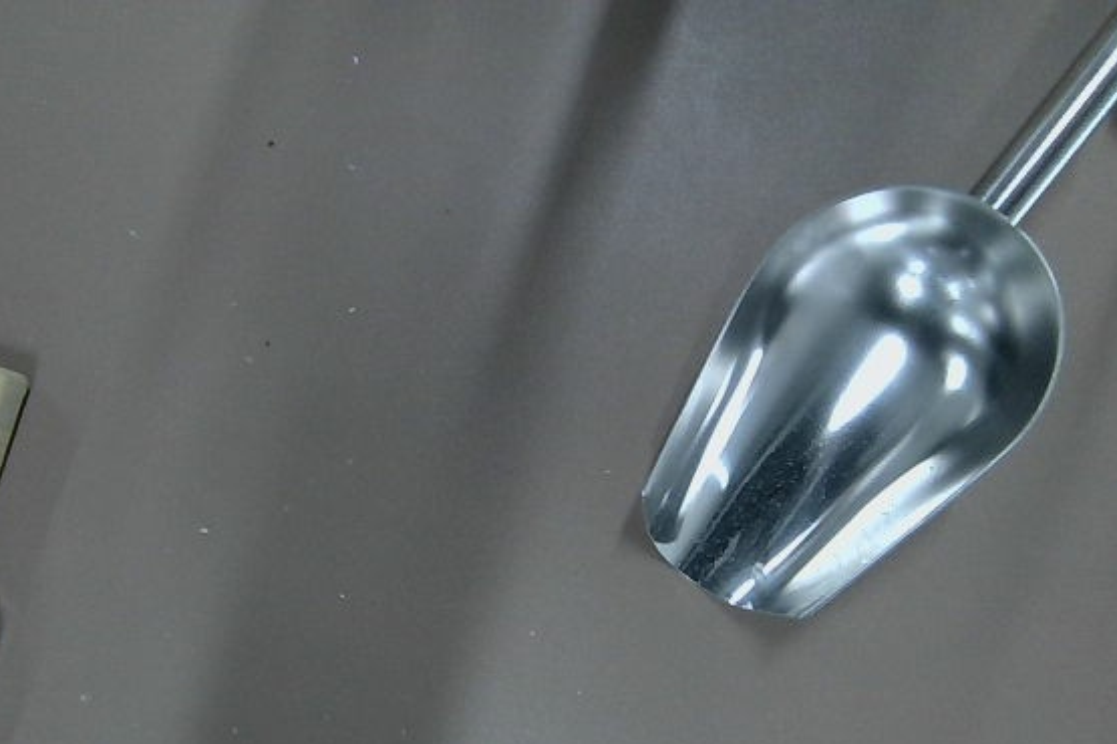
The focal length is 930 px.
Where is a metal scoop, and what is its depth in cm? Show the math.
Pixel: (860, 401)
Edges: (836, 204), (1027, 427)
Size in pixels = sqrt((1027 - 836)^2 + (427 - 204)^2) = 294 px
True size ≈ 9.3 cm
Depth = focal length * true size / size in pixels = 930 * 9.3 / 294 = 29.4 cm
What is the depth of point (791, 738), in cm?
32.8
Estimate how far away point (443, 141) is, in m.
0.338
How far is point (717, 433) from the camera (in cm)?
31.3
